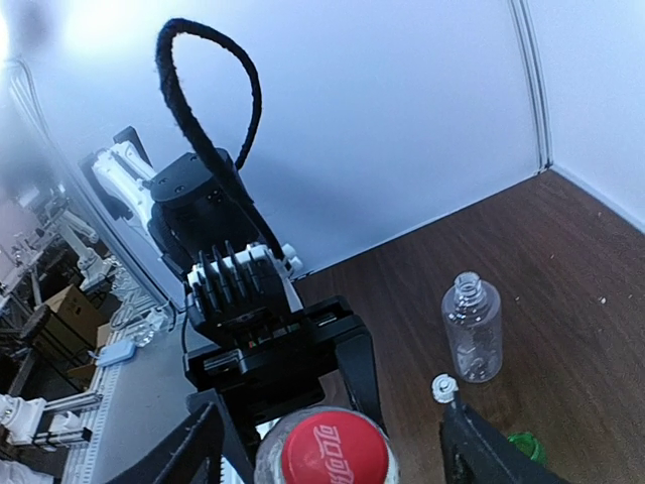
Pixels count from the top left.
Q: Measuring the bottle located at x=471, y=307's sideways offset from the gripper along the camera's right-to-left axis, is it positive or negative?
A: negative
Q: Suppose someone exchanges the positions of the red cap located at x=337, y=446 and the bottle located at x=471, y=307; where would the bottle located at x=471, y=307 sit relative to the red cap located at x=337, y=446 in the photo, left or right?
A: left
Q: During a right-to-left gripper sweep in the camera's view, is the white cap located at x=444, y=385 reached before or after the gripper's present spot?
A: before
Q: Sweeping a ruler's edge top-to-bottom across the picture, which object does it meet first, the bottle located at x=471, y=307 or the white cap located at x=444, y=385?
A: the bottle
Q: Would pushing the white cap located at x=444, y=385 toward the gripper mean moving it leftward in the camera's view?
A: yes
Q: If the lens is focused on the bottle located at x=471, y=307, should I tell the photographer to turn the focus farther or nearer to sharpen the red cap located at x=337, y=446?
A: nearer
